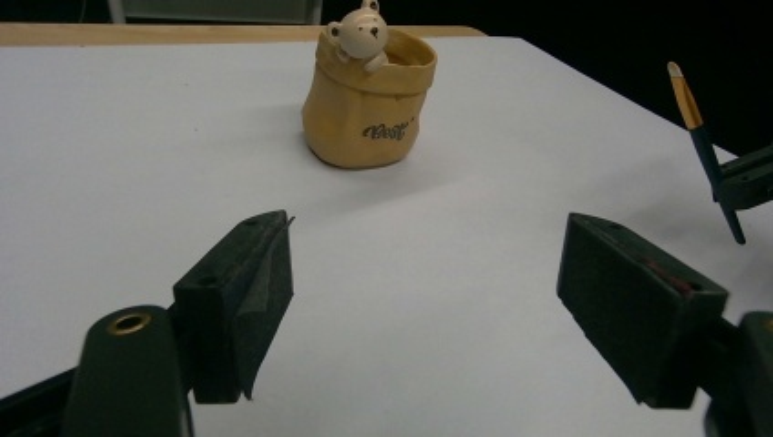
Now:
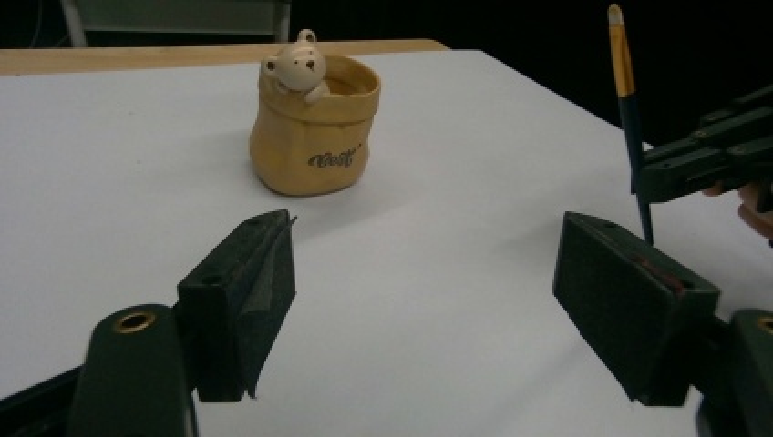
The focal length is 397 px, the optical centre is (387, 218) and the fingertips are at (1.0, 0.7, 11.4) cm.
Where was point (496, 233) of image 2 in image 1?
[539, 220]
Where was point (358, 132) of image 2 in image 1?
[412, 104]
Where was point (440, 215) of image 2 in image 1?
[488, 194]
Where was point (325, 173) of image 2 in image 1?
[378, 146]
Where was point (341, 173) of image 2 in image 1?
[393, 147]
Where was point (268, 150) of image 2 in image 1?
[323, 120]
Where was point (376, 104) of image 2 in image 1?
[431, 78]
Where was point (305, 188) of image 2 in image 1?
[356, 160]
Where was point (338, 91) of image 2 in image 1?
[396, 62]
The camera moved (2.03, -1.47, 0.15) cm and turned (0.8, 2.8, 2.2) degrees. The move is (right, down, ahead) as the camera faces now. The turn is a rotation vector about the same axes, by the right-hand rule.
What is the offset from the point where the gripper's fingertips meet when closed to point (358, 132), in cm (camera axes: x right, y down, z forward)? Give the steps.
Match in image 1: (412, 104)
Lens distortion: small
With the camera's turn undone = (412, 104) rotated by (-0.8, -2.8, -2.2) degrees = (388, 110)
Parallax in x = 388 − 358 = 30 px
Pixels from centre = 388 − 387 = 1 px
Depth = (focal length × move right − pixels from centre × move ahead) / parallax = (397 × 2.03 − 1 × 0.15) / 30 = (805.91 − 0.15) / 30 = 805.76 / 30 = 26.9 cm
Right of the camera = (x − centre x) × depth / focal length = (358 − 387) × 26.9 / 397 = -2.0 cm
Down from the camera = (y − centre y) × depth / focal length = (132 − 218) × 26.9 / 397 = -5.8 cm
Offset = (right, down, depth) − fingertips = (-2.0, -5.8, 26.9) − (1.0, 0.7, 11.4) = (-3.0, -6.5, 15.5) cm
Is that point where the fingertips would close? no
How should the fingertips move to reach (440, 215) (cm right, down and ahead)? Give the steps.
Match in image 1: (488, 194)
Lens distortion: small
With the camera's turn undone = (488, 194) rotated by (-0.8, -2.8, -2.2) degrees = (467, 196)
Parallax in x = 467 − 440 = 27 px
Pixels from centre = 467 − 387 = 80 px
Depth = (focal length × move right − pixels from centre × move ahead) / parallax = (397 × 2.03 − 80 × 0.15) / 27 = (805.91 − 12) / 27 = 793.91 / 27 = 29.4 cm
Right of the camera = (x − centre x) × depth / focal length = (440 − 387) × 29.4 / 397 = 3.9 cm
Down from the camera = (y − centre y) × depth / focal length = (215 − 218) × 29.4 / 397 = -0.2 cm
Offset = (right, down, depth) − fingertips = (3.9, -0.2, 29.4) − (1.0, 0.7, 11.4) = (2.9, -0.9, 18.0) cm
Is that point where the fingertips would close? no
